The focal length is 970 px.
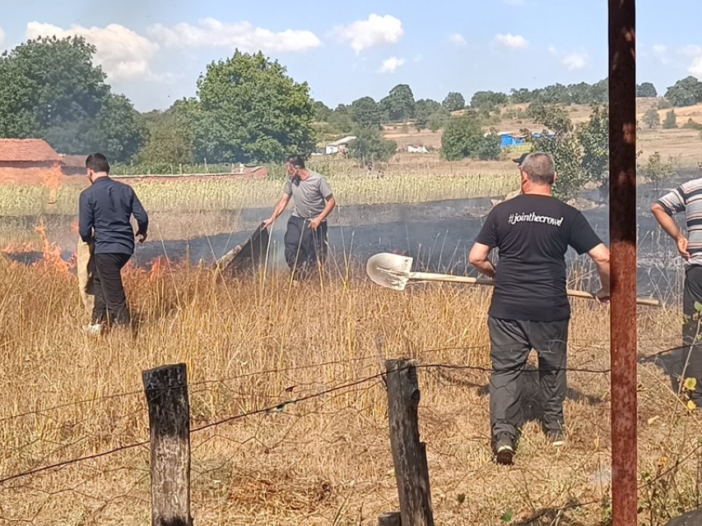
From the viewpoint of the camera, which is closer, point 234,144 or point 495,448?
point 495,448

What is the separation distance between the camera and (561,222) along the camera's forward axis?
5841 mm

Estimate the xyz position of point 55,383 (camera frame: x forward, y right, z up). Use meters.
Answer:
(6.70, -2.00, -0.82)

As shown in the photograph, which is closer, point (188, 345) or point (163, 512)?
point (163, 512)

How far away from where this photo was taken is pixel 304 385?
6.95m

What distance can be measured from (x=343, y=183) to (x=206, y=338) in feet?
62.0

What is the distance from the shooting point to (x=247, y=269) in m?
10.2

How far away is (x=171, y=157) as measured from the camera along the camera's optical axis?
3622cm

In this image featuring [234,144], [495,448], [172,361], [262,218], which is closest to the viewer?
[495,448]

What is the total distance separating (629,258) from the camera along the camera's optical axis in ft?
10.2

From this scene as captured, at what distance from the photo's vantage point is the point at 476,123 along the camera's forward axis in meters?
35.3

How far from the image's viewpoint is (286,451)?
613 cm

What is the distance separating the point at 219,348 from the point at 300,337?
0.65 m

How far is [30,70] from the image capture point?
37.7 metres

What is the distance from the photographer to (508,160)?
31.2 meters

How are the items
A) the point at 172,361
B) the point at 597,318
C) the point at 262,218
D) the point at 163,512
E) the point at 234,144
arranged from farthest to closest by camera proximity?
the point at 234,144, the point at 262,218, the point at 597,318, the point at 172,361, the point at 163,512

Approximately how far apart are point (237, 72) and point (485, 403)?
2455cm

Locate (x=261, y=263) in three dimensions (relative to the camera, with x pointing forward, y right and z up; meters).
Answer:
(9.95, -0.91, 0.00)

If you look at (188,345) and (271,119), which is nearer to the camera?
(188,345)

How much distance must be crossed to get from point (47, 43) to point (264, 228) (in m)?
25.6

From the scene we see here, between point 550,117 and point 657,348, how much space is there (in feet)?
24.2

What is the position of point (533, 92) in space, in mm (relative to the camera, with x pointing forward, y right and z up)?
(43608, 8257, 7722)

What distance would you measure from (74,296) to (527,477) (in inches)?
234
